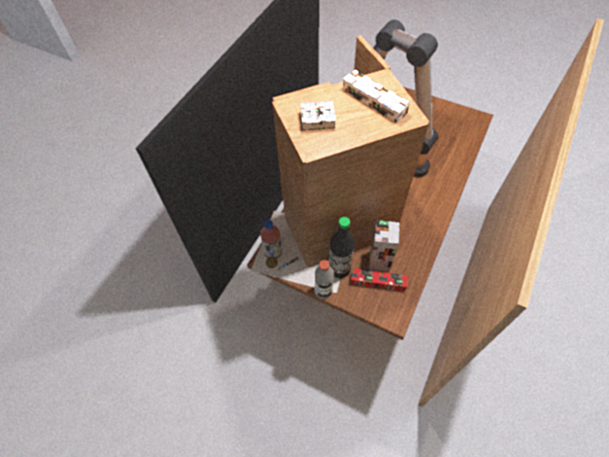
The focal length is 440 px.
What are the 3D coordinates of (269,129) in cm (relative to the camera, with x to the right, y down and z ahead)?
(-15.3, -43.1, 194.3)

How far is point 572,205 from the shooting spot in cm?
240.1

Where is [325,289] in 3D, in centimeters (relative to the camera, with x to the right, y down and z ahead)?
(6.8, 19.4, 142.1)

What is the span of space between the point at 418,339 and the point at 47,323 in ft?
5.726

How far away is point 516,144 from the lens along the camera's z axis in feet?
8.663

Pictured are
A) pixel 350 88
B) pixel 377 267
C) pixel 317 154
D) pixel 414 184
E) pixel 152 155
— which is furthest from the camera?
pixel 414 184

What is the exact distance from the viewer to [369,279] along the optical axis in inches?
58.28

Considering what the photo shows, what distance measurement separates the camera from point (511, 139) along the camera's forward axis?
104.78 inches

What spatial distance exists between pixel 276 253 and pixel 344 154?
548 millimetres

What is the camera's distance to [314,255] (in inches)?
58.52

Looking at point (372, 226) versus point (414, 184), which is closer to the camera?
point (372, 226)

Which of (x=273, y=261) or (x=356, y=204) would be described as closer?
(x=356, y=204)

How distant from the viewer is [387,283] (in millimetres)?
1472

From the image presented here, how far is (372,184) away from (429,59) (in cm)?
45.3

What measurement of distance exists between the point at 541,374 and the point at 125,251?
2.061m

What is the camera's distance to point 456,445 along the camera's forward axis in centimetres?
179.8

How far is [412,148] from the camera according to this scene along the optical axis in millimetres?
1197
